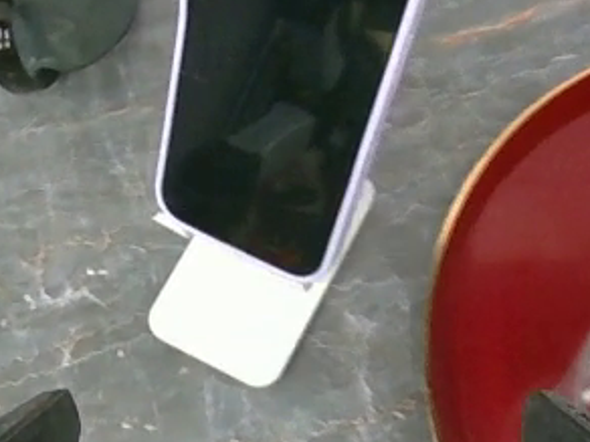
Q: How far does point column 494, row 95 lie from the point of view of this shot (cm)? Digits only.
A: 38.9
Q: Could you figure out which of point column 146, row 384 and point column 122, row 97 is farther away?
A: point column 122, row 97
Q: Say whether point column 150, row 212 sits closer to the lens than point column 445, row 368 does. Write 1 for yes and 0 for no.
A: 0
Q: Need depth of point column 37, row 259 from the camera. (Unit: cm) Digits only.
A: 37.4
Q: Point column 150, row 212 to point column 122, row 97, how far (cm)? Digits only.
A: 6.5
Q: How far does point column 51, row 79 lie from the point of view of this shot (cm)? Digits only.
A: 39.8
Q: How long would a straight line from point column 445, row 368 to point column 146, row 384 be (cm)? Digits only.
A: 13.2
